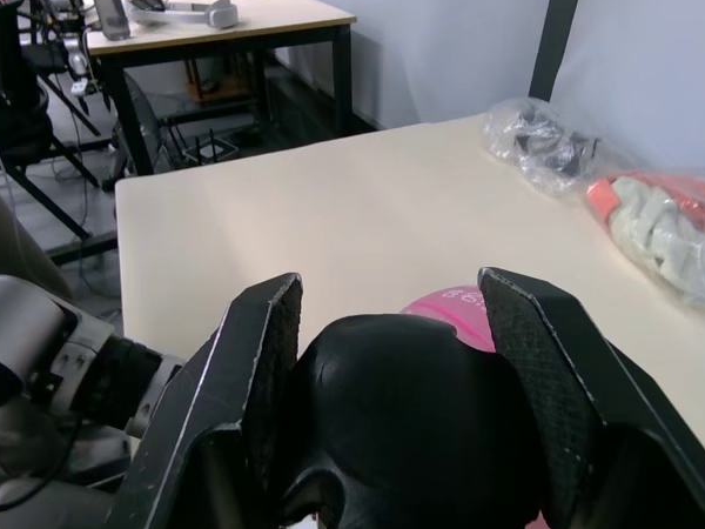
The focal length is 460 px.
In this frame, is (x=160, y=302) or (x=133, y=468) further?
(x=160, y=302)

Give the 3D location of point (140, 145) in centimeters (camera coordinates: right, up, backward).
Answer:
(-70.2, 39.2, -148.0)

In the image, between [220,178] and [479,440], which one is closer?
[479,440]

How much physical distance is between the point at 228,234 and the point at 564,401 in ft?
2.032

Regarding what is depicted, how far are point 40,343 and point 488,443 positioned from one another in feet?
1.056

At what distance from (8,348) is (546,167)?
28.93 inches

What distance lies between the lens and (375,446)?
62 mm

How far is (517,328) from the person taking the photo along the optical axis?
0.261 feet

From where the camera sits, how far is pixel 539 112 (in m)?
0.795

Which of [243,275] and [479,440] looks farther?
[243,275]

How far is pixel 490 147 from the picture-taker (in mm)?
845

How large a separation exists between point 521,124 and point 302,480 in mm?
844

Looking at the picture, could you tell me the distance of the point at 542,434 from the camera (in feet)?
0.228

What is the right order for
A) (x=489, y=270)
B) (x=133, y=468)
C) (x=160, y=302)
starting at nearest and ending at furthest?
(x=133, y=468) → (x=489, y=270) → (x=160, y=302)

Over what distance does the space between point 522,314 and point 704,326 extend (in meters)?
0.575

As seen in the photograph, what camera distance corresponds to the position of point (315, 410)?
0.068m

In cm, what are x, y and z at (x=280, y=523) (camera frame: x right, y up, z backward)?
(-1.1, -3.8, -6.6)

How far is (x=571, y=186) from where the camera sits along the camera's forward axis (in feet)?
2.355

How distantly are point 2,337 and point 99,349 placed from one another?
0.056 metres

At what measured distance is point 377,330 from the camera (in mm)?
80

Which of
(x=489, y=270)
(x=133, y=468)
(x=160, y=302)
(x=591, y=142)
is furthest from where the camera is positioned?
(x=591, y=142)

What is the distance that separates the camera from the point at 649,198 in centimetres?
61.9

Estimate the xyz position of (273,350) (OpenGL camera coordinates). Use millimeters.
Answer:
(-13, -13, -71)
